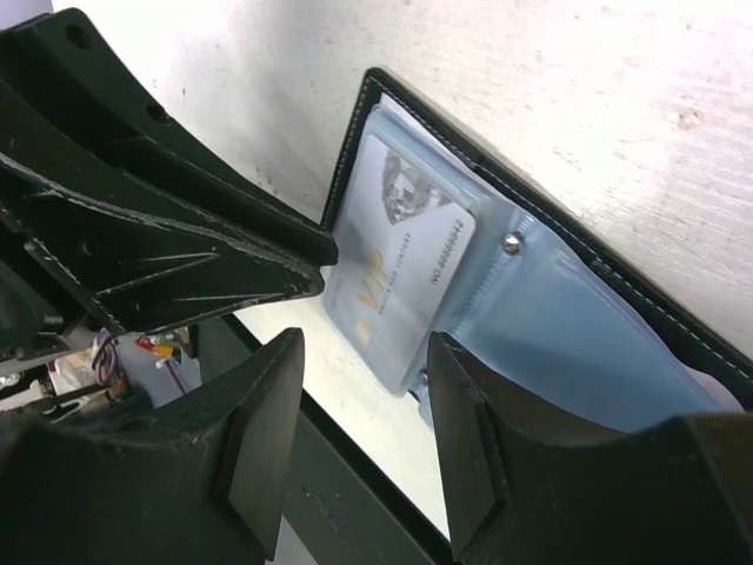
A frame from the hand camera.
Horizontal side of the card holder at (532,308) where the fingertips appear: left
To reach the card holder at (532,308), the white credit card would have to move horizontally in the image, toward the right.
